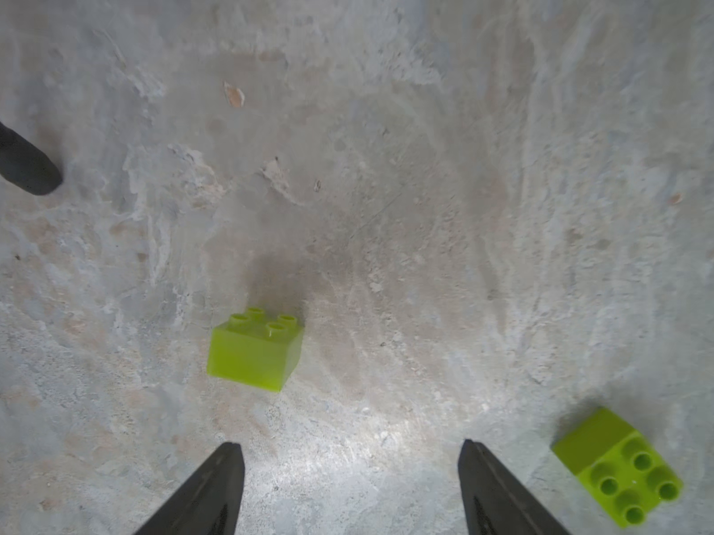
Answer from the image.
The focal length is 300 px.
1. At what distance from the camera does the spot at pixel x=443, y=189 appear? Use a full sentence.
The z-distance from the camera to the spot at pixel x=443, y=189 is 14.1 cm.
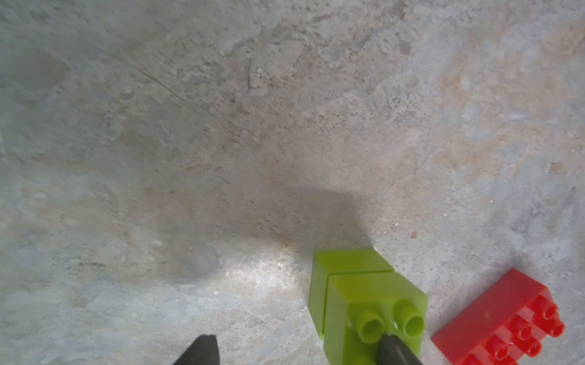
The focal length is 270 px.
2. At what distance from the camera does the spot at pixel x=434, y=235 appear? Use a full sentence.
The z-distance from the camera to the spot at pixel x=434, y=235 is 13.3 cm.
